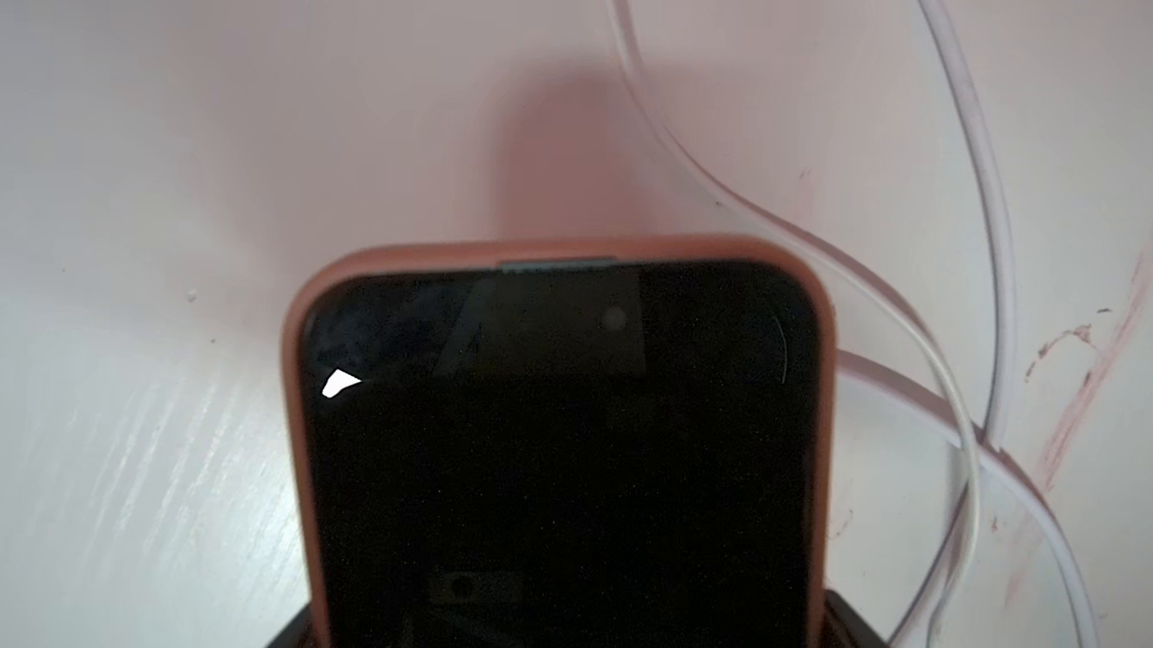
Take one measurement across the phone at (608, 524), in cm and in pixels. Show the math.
Actual size ≈ 7.2 cm
Opposite edges: (302, 524), (824, 524)
Apparent size = 824 - 302 = 522 px
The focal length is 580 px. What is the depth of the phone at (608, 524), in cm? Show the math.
Depth = focal length * actual size / apparent size = 580 * 7.2 / 522 = 8.0 cm
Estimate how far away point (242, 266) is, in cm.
13.5
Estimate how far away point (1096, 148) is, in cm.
14.6
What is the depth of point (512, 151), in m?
0.136
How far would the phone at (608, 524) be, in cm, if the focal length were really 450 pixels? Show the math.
Depth = focal length * actual size / apparent size = 450 * 7.2 / 522 = 6.2 cm
